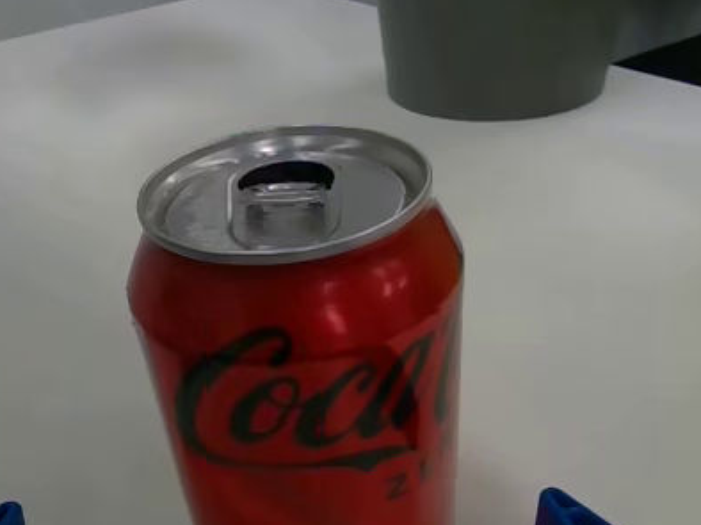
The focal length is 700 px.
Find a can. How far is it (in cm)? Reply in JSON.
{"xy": [301, 337], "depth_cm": 11.1}
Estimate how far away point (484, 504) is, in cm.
21.5
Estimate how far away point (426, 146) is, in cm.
45.4
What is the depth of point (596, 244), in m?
0.33
